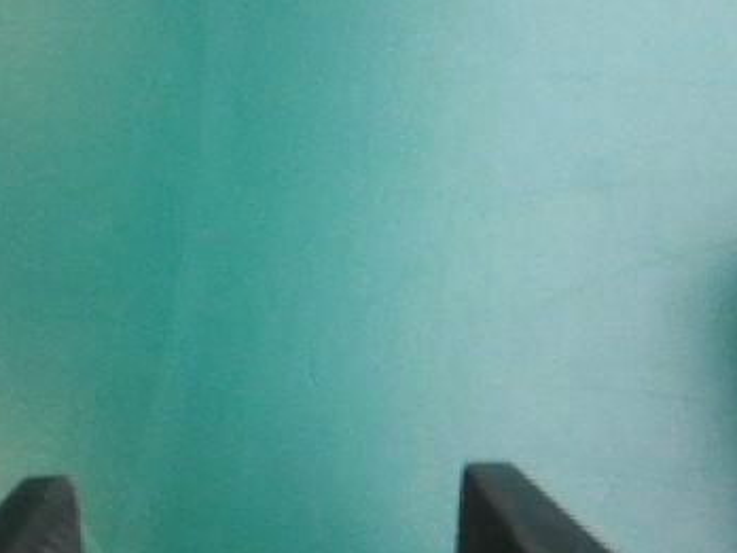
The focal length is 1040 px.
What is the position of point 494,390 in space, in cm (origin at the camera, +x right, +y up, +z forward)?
(3.2, -2.9, 27.2)

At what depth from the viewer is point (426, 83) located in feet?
0.95

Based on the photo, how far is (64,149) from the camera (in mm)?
280

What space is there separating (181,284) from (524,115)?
0.10 m

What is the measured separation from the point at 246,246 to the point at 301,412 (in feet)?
0.15

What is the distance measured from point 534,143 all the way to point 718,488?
0.10 m

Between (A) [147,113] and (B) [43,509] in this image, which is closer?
(B) [43,509]

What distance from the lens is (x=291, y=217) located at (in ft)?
0.92

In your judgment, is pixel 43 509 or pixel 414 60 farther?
pixel 414 60

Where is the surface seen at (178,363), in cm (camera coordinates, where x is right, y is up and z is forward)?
(-4.9, -2.3, 26.9)

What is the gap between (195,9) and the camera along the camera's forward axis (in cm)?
29.1

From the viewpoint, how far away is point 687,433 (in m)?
0.27

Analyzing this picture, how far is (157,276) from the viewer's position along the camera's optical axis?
274 mm

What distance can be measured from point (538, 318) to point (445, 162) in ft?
0.16

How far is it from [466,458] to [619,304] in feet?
0.18

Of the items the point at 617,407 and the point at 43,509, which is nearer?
the point at 43,509

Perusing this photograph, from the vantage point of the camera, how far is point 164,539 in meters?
0.26

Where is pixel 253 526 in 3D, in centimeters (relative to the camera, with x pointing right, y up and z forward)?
(-2.9, -6.3, 26.2)

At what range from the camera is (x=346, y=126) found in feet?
0.94

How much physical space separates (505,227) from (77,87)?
0.12 meters

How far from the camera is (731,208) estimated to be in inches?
11.28
